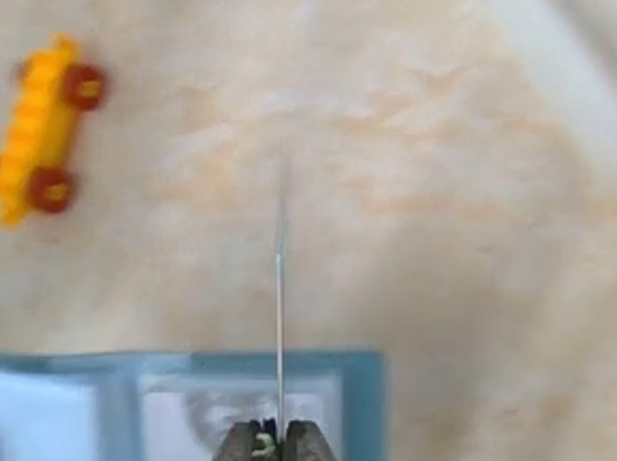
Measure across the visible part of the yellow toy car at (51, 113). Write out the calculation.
Real span ~ 11.3 cm
Edge pixels: (17, 223), (74, 42)
Span in the image = sqrt((74 - 17)**2 + (223 - 42)**2) = 190 px
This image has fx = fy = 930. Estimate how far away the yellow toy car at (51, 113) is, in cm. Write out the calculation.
Distance = focal length * real span / span in the image = 930 * 11.3 / 190 = 55.3 cm
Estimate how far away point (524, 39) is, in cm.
34.6
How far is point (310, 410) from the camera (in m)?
0.27
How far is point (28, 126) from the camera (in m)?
0.54
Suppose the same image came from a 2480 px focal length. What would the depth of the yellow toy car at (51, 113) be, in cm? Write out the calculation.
Distance = focal length * real span / span in the image = 2480 * 11.3 / 190 = 147.5 cm
